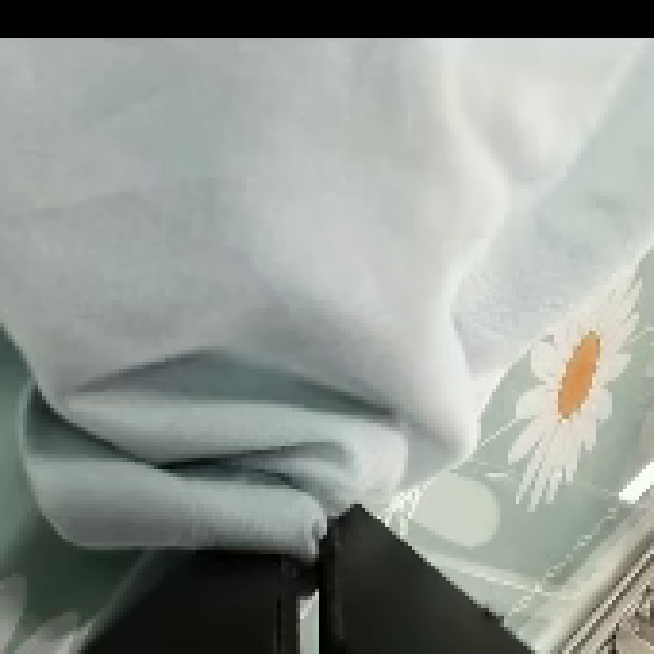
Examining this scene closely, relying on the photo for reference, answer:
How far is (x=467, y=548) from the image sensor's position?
0.354 m

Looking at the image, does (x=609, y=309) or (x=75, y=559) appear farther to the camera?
(x=609, y=309)

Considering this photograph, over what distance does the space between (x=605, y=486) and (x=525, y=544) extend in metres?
0.096

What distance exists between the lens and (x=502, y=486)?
14.32 inches

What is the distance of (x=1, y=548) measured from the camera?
0.569 ft

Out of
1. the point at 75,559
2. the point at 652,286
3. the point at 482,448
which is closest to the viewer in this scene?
the point at 75,559

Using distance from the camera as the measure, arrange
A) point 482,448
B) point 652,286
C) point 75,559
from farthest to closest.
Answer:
point 652,286
point 482,448
point 75,559

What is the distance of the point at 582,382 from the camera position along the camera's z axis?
404 mm

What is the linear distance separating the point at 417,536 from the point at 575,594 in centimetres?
22.2

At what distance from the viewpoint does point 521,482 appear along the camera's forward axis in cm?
37.9

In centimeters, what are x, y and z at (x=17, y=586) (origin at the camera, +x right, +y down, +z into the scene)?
(-6.1, 5.1, 17.9)

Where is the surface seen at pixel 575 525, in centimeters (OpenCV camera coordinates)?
(12.4, 9.9, 45.8)

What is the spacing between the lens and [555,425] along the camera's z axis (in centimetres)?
39.2

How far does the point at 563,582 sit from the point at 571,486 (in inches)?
2.70

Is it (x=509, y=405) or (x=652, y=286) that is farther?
(x=652, y=286)

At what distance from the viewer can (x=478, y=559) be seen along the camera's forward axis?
367mm

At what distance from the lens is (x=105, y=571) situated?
19.7cm

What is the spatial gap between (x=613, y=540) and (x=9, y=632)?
42.1 centimetres

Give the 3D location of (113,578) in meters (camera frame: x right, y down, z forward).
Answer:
(-0.047, 0.055, 0.199)

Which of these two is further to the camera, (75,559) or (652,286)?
(652,286)

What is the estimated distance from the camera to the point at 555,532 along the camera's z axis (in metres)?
0.436

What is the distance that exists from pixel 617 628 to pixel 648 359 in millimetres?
198

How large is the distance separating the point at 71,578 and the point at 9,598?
1.5 cm
